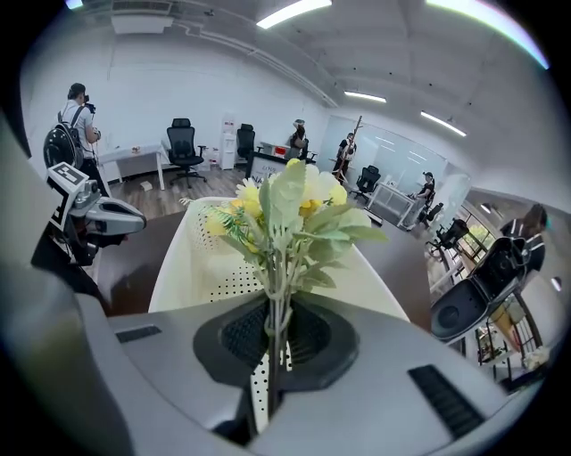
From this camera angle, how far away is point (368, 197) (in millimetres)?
3617

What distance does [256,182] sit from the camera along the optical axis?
1.414ft

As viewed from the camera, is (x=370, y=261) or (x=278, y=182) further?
(x=370, y=261)

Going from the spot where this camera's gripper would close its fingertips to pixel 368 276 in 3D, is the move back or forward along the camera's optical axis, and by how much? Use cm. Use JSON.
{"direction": "forward", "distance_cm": 5.9}

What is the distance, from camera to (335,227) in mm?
101

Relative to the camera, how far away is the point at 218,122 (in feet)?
8.125

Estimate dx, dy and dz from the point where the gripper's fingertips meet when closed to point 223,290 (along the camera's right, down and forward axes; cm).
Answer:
(-10.6, 7.3, 12.3)

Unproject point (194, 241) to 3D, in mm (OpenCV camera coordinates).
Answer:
(-142, 27, 193)

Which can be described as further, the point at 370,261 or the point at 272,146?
the point at 272,146

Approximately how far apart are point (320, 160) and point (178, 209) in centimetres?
501.4

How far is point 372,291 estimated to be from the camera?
6.06 inches

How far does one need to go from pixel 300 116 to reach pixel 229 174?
3.081 m

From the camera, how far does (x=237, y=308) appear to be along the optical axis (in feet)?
0.230

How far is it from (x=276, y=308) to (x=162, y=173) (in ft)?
12.013

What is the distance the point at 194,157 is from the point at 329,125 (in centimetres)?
478.9

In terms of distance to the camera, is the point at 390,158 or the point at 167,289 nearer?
the point at 167,289

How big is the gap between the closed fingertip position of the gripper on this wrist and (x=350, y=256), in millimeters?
148

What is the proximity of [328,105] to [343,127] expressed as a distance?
3.903 feet

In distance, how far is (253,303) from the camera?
3.14 inches

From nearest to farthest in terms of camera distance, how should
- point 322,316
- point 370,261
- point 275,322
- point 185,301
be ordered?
point 322,316
point 275,322
point 185,301
point 370,261

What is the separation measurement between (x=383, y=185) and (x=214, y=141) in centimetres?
441.0

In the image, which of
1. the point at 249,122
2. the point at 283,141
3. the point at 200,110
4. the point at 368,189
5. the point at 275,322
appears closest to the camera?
the point at 275,322

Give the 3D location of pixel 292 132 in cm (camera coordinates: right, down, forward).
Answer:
(30.5, -302.4, 388.3)

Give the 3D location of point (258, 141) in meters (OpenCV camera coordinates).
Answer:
(-0.689, -2.354, 3.400)

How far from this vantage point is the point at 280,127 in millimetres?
3549

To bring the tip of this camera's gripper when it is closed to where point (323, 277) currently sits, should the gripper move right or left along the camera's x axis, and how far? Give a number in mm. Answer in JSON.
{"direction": "right", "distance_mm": 41}

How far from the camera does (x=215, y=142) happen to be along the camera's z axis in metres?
2.715
